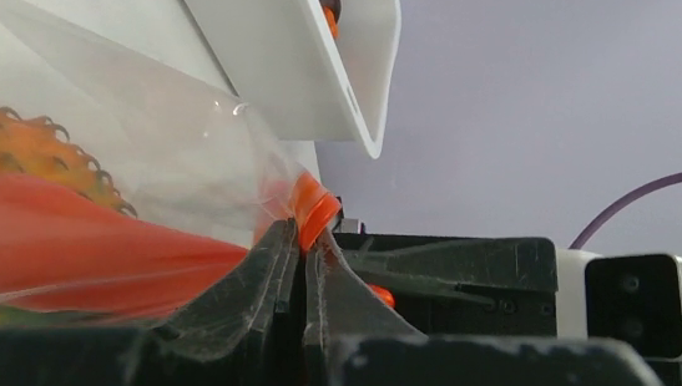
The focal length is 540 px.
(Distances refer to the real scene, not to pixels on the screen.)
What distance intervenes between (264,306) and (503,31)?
767 millimetres

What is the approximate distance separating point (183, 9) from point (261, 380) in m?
0.51

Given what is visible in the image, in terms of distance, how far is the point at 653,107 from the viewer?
76.2 centimetres

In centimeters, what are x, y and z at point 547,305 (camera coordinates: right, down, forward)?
(8.7, 4.7, 23.2)

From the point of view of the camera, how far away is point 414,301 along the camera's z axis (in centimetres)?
24.2

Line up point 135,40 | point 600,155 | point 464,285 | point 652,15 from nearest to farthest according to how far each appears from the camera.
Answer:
point 464,285 < point 135,40 < point 652,15 < point 600,155

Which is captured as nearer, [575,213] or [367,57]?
[367,57]

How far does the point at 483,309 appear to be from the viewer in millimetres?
236

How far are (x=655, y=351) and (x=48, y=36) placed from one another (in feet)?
1.31

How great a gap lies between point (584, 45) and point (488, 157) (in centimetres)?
20.8

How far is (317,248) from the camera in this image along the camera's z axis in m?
0.12

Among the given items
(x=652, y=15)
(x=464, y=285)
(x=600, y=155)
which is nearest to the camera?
(x=464, y=285)

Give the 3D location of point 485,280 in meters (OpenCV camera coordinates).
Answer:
(0.057, 0.035, 0.219)

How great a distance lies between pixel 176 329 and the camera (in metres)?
0.08

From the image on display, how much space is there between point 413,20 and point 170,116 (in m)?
0.50

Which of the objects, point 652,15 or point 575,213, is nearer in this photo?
point 652,15

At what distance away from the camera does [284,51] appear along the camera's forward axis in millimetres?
519

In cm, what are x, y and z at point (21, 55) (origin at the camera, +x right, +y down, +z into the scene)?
(-21.0, -9.1, 34.3)

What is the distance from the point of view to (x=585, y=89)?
77.4cm

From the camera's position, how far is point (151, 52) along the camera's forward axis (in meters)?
0.47

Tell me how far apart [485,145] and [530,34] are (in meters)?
0.17

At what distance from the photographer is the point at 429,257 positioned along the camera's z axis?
21.1 cm

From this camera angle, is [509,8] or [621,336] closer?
[621,336]
